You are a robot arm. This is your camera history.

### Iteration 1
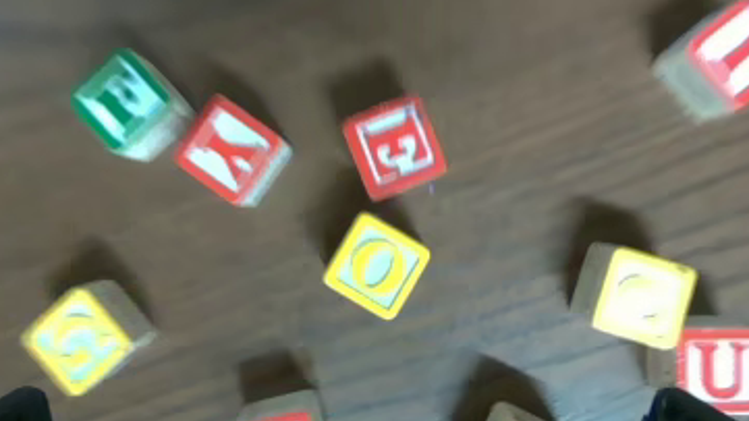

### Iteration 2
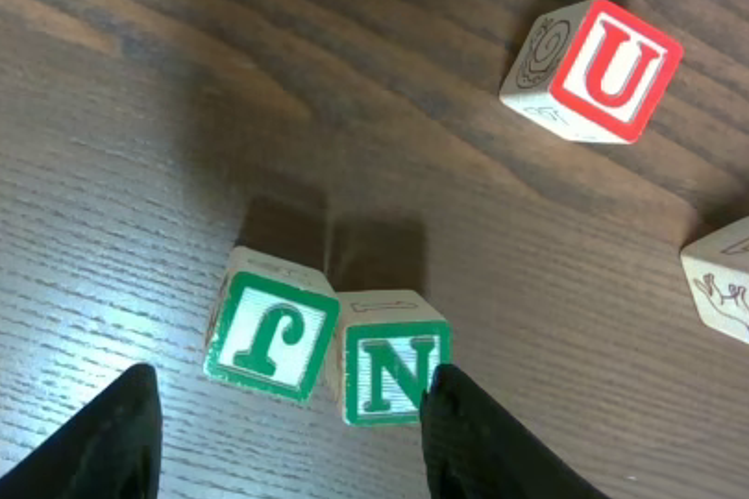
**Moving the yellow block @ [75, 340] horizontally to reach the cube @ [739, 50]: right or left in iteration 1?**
right

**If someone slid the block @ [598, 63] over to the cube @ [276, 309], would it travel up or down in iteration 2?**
down

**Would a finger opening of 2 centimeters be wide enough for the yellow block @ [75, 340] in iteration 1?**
Nope.

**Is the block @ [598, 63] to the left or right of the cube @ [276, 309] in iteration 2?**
right

